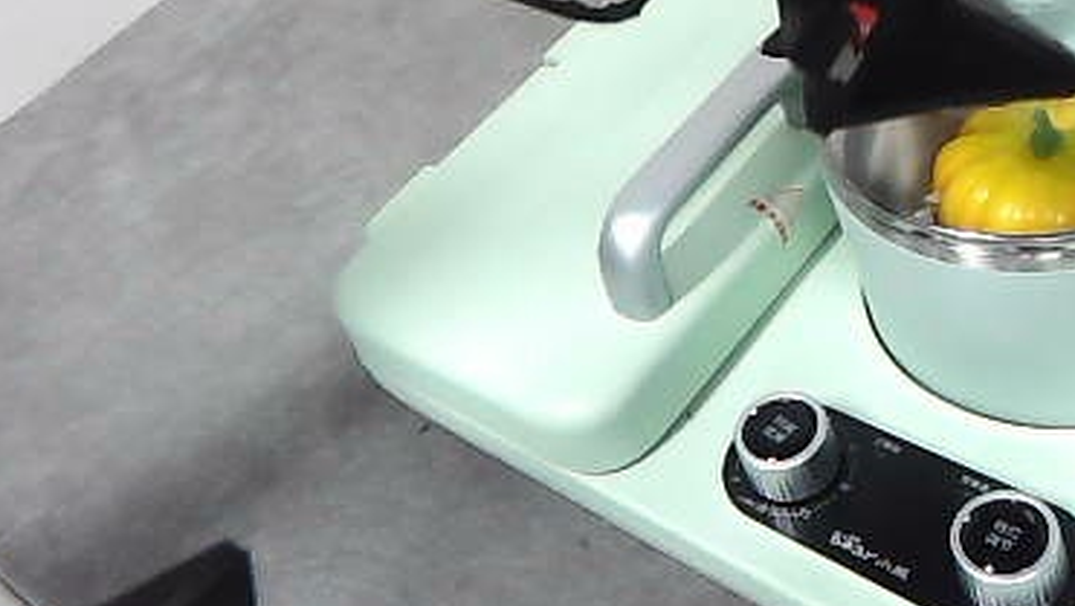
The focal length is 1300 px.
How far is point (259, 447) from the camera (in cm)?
61.1
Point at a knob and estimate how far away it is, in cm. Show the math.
Pixel: (1004, 540)
Endpoints: (961, 571), (1062, 537)
Span in the image = √((1062 - 961)² + (571 - 537)²) = 107 px
True span ≈ 3.2 cm
Distance = focal length · true span / span in the image = 1300 · 3.2 / 107 = 38.9 cm
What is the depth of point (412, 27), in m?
0.828
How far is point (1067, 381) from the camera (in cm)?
41.4
